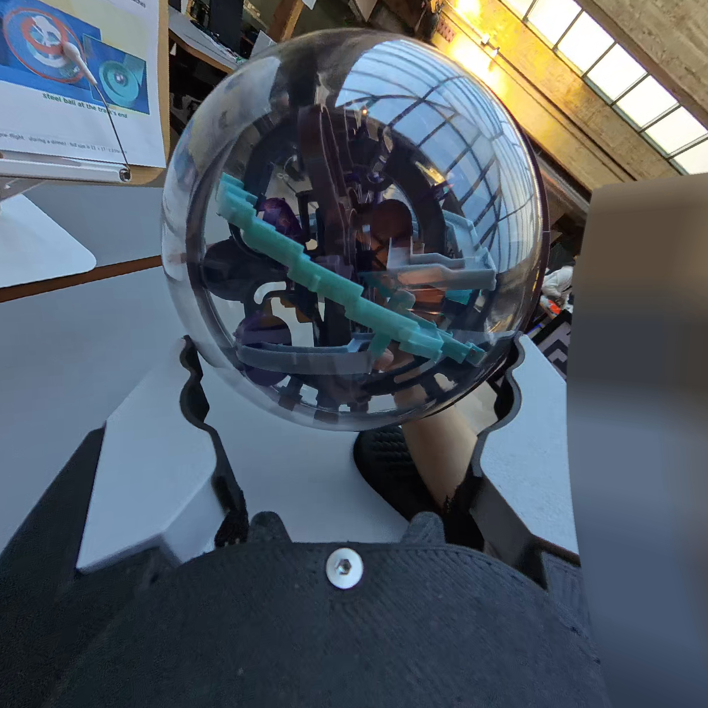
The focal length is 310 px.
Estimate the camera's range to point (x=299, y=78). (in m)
0.099 m or so.

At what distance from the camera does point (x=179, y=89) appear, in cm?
Depth: 218.4 cm.

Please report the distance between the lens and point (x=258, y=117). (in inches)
Estimated at 3.9 in.

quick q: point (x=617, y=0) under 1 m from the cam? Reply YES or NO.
NO.

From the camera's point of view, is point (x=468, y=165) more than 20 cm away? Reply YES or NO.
NO.

